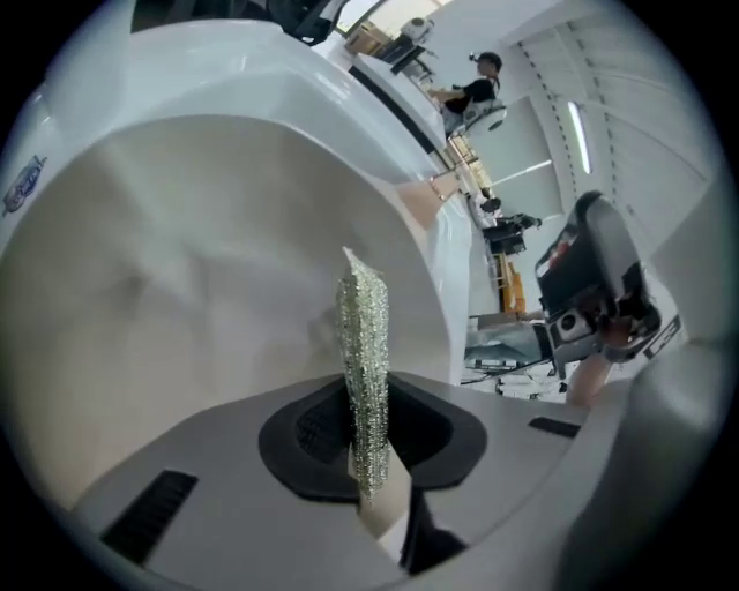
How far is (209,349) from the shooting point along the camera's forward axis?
100 mm

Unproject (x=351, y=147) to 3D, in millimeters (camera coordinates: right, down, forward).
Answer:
(-19, -174, 175)

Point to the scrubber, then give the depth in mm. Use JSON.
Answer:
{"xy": [364, 346], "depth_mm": 77}

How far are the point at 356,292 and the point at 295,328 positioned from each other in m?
0.10

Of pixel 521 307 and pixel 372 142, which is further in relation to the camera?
pixel 521 307

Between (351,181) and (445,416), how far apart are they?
0.518 ft

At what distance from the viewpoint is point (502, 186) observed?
12.097ft

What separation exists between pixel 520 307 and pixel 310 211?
525.8 centimetres

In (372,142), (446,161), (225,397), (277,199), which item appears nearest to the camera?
(225,397)

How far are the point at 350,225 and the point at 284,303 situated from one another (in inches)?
3.51

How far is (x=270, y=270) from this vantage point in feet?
0.47

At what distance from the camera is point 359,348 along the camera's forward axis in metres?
0.08

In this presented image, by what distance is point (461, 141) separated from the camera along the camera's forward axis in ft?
10.07

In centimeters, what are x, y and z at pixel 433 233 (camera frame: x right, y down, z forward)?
(8.5, -7.3, 20.9)

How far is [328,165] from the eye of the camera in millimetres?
119

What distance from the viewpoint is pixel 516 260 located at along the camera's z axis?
384.5cm

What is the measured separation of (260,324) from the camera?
12.8 centimetres

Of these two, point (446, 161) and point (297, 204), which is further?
point (446, 161)
